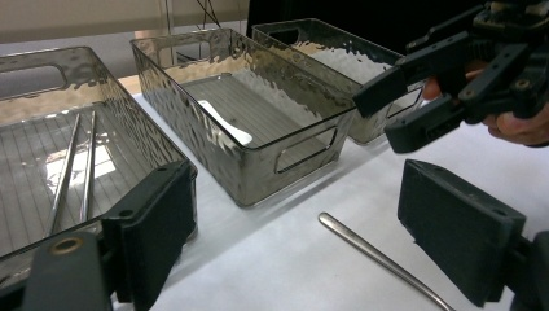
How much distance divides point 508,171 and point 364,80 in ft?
0.831

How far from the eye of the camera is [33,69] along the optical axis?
0.339 metres

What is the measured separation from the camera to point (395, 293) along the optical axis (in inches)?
9.00

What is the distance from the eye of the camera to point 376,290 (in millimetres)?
228

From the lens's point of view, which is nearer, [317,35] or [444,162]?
[444,162]

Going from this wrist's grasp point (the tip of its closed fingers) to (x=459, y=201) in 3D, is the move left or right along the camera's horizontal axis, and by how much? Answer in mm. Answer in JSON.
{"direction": "right", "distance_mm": 36}

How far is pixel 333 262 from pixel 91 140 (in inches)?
11.39

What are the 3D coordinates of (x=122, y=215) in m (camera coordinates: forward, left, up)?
(0.066, 0.036, -0.014)

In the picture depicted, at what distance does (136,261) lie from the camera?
0.217ft

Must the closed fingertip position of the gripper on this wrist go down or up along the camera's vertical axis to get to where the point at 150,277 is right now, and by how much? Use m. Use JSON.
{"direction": "down", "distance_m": 0.023}

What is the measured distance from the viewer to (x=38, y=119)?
0.332 meters

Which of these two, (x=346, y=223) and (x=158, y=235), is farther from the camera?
(x=346, y=223)

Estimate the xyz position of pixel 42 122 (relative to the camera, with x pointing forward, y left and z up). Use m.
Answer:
(0.330, 0.276, 0.040)

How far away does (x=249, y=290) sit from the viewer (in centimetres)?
21.6

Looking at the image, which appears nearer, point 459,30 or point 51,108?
point 459,30

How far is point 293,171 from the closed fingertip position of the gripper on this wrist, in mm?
177

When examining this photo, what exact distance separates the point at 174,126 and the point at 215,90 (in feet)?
0.392

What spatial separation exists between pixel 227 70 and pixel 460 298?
428mm

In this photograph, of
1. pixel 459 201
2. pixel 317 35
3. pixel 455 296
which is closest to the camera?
pixel 459 201

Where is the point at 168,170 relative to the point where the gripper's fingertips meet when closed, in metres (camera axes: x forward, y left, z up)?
(-0.026, 0.042, 0.003)

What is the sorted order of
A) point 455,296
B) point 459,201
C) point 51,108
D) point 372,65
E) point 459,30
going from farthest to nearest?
point 372,65 → point 51,108 → point 455,296 → point 459,30 → point 459,201

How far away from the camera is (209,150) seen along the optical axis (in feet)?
0.922

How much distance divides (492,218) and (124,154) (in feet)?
1.060

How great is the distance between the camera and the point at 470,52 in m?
0.197

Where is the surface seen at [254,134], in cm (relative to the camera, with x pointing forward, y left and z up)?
(36.2, 2.6, 2.8)

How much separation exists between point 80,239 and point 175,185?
0.089 feet

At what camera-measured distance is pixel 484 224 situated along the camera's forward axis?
0.206 ft
